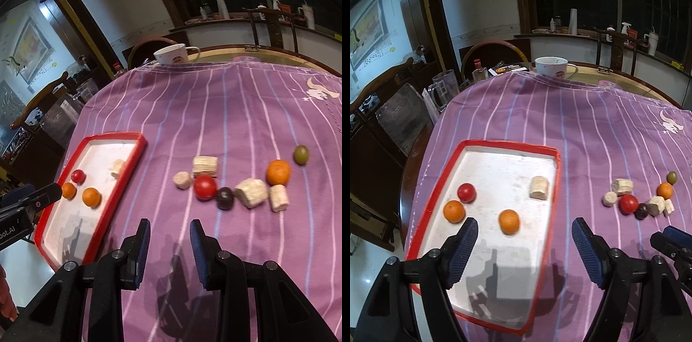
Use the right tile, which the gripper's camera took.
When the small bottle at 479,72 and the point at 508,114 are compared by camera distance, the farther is the small bottle at 479,72.
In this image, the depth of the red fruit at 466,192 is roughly 25.1 centimetres.
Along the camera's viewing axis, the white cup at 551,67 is 39.3 centimetres out.
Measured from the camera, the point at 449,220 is 23.1 centimetres away.
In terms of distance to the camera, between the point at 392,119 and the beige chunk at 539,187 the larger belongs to the point at 392,119.
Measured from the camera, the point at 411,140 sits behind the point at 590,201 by 34.6 centimetres.
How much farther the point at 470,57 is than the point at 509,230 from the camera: 120.9 centimetres.
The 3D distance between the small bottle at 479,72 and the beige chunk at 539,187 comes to 56.1 centimetres.
